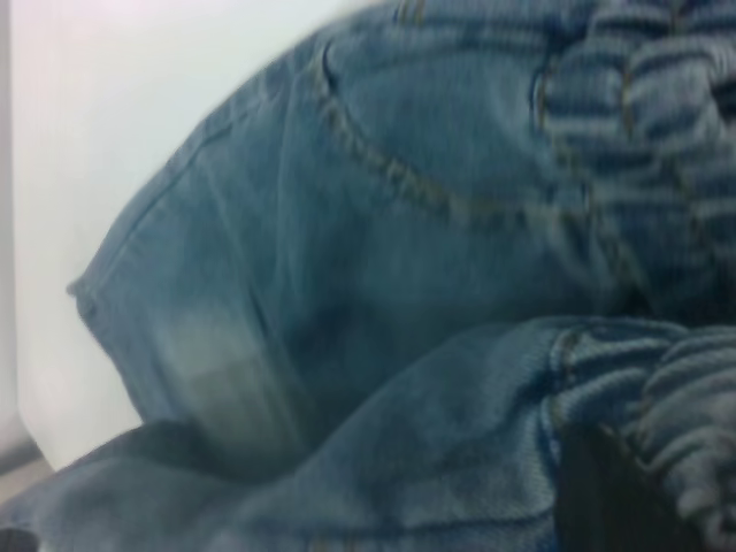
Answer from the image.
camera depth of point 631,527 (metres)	0.09
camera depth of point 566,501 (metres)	0.12
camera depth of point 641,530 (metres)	0.09
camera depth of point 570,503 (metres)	0.12
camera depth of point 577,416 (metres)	0.12
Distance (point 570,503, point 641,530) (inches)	1
